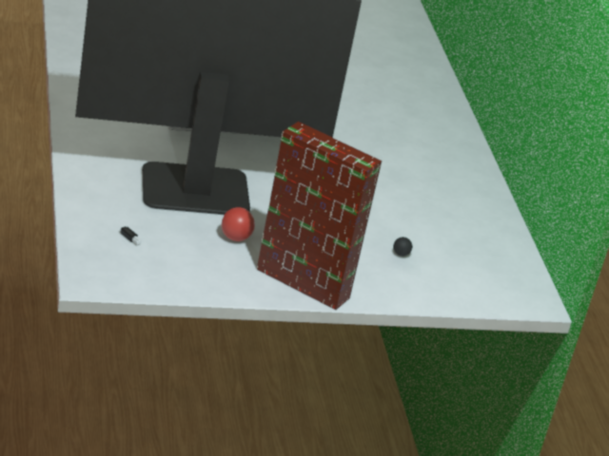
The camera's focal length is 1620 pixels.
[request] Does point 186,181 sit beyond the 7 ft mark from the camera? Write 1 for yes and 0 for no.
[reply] 1
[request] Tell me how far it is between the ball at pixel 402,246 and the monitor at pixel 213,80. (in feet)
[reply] I'd say 1.7 ft.
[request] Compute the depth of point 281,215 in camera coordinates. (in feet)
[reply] Somewhere near 10.0 ft.
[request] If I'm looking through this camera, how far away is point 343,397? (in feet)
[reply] 13.9 ft or so.
